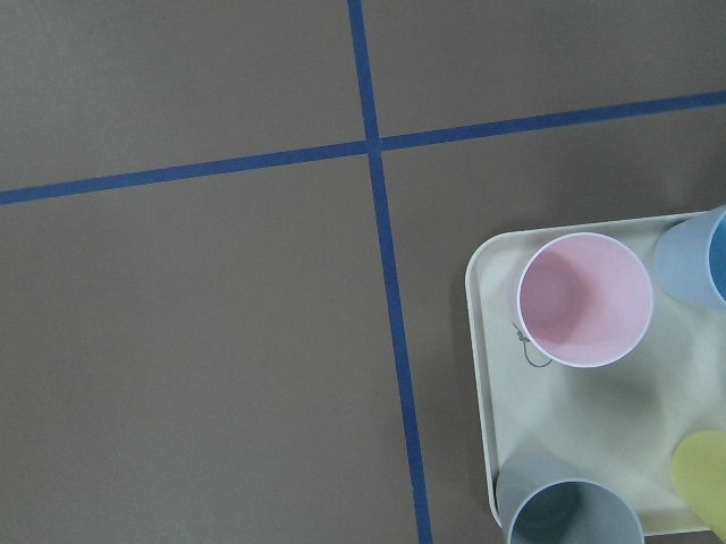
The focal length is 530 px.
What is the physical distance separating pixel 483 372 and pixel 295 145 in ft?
0.710

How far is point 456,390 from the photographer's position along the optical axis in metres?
0.384

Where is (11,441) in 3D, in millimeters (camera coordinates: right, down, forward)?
(-266, 126, 396)

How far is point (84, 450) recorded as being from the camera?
394mm

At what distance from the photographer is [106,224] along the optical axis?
1.301 ft

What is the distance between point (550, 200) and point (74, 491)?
0.415 m

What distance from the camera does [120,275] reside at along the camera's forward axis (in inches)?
15.57

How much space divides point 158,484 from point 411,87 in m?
0.349

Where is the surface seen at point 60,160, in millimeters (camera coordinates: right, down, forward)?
(-229, -87, 398)

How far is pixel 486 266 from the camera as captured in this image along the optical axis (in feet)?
1.258

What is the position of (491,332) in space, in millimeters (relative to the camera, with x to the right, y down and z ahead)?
(93, 42, 383)

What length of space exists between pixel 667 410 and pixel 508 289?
0.473 feet

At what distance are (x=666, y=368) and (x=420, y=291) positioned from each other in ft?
0.607

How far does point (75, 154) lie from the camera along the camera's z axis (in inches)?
15.66

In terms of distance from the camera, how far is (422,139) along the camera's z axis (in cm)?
38.8

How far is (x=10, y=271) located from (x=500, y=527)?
15.72 inches

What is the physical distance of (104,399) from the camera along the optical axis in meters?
0.394

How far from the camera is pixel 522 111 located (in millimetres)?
387
